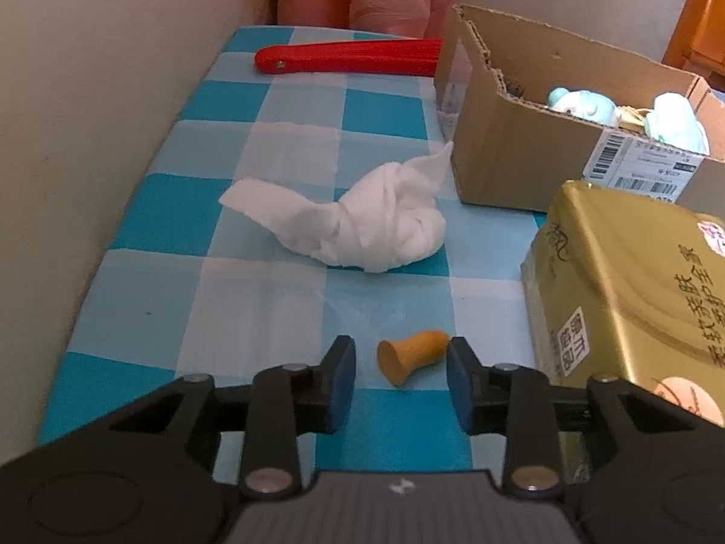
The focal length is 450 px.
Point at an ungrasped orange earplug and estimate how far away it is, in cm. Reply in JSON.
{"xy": [411, 353], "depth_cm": 16.1}
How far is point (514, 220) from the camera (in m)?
0.240
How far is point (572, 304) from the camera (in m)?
0.152
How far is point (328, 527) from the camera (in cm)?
5.1
